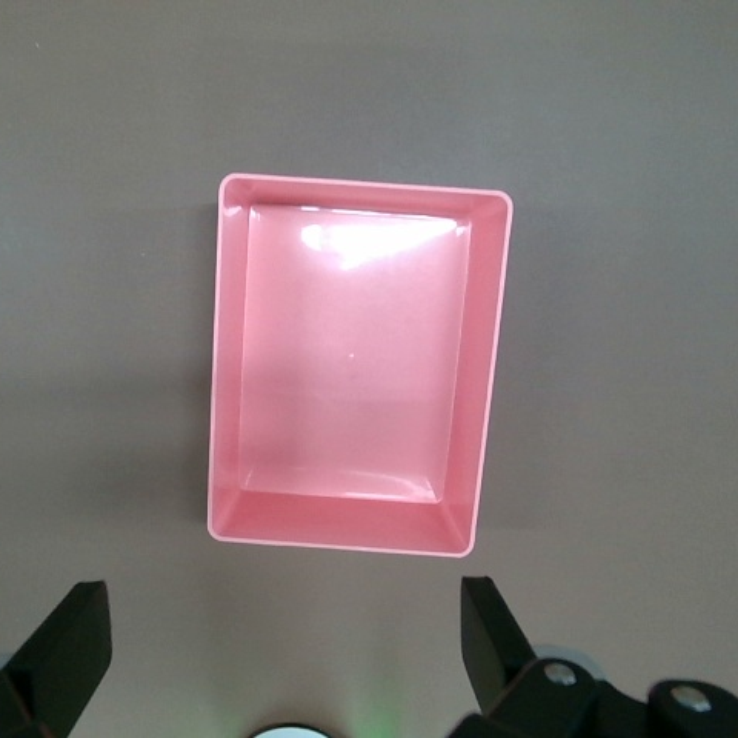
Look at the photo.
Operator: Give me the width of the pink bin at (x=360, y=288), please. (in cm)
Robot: 24.4 centimeters.
